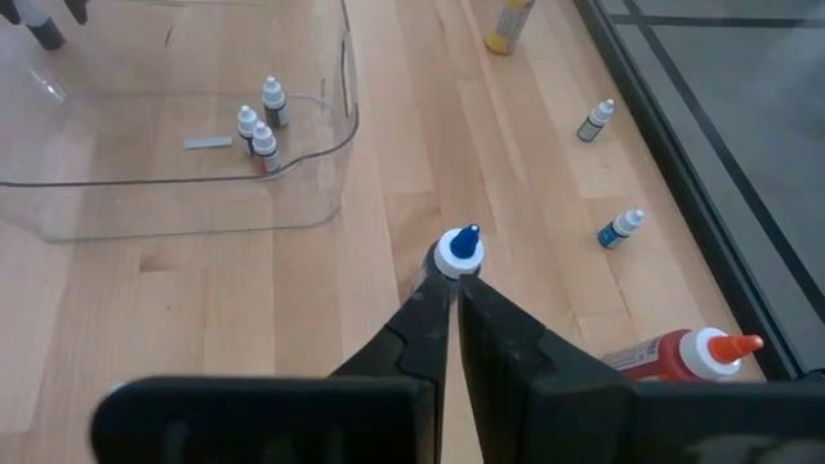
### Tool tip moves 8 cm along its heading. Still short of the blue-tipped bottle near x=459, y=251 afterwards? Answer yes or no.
Yes

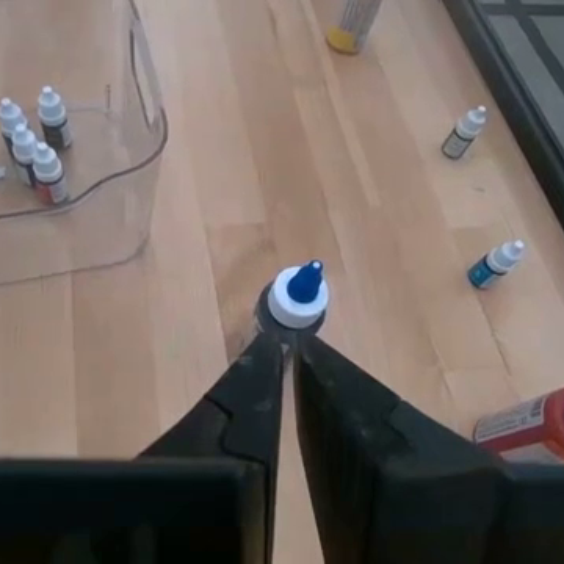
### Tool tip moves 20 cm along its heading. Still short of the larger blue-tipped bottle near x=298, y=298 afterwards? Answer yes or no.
No

